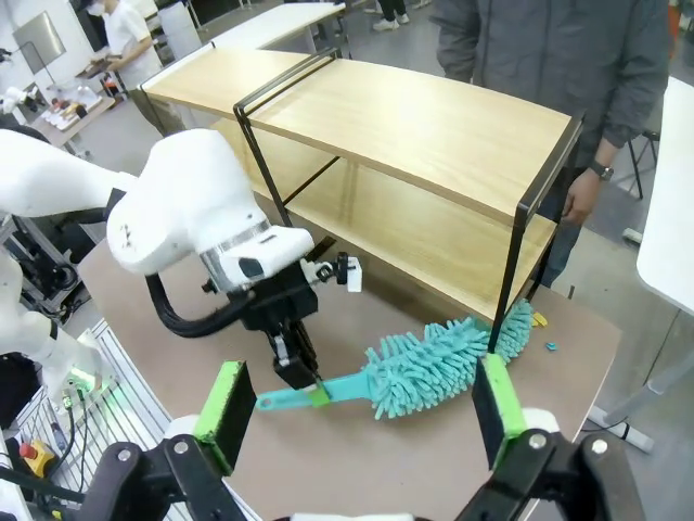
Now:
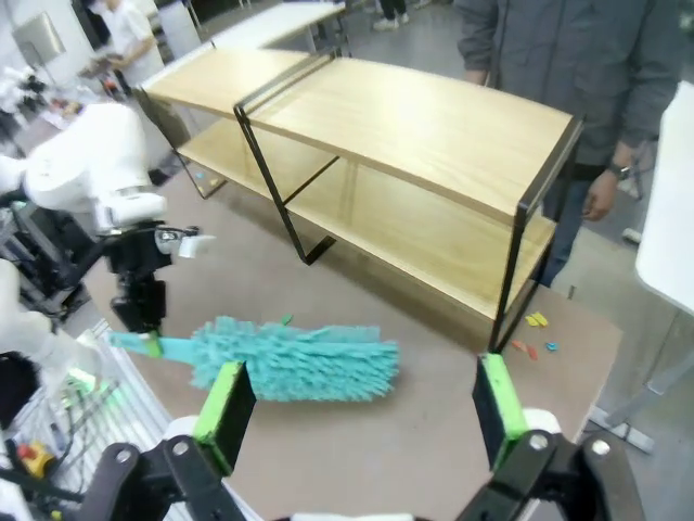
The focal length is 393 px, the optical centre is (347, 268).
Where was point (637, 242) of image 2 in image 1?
[637, 242]
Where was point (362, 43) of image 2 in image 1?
[362, 44]
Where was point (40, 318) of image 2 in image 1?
[40, 318]
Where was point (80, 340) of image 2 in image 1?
[80, 339]
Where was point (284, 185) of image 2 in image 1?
[284, 185]
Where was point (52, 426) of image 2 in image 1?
[53, 425]
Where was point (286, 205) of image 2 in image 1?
[286, 205]
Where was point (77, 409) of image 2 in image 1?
[78, 409]
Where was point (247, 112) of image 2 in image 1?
[248, 112]
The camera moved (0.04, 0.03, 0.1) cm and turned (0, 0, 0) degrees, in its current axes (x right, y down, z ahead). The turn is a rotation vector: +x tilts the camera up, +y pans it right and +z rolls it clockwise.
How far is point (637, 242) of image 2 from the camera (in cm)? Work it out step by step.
Same point in image 1: (637, 242)
Lens distortion: too large to triangulate
Depth ≈ 149.5 cm
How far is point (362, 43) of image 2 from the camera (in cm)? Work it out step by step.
Same point in image 1: (362, 44)
Lens distortion: too large to triangulate
Depth ≈ 331.4 cm
